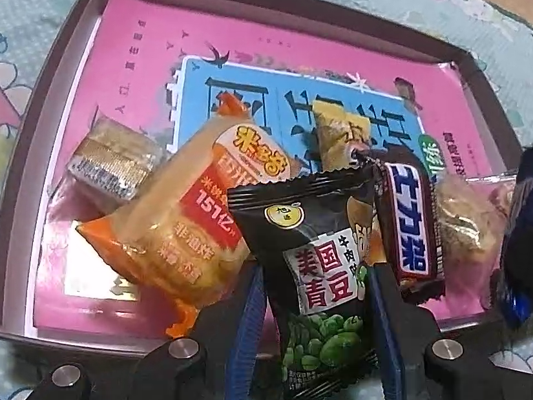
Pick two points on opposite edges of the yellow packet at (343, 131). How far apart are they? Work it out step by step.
Physical size ≈ 3.1 cm
Opposite edges: (316, 136), (370, 127)
Apparent size = √((370 − 316)² + (136 − 127)²) = 55 px
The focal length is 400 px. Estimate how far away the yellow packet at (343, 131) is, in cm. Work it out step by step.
Distance from the camera = focal length × physical size ÷ apparent size = 400 × 3.1 ÷ 55 = 22.5 cm
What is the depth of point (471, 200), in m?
0.211
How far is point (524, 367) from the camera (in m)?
0.205
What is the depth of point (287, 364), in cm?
10.7
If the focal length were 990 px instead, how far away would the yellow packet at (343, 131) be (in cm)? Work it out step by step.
Distance from the camera = focal length × physical size ÷ apparent size = 990 × 3.1 ÷ 55 = 55.8 cm
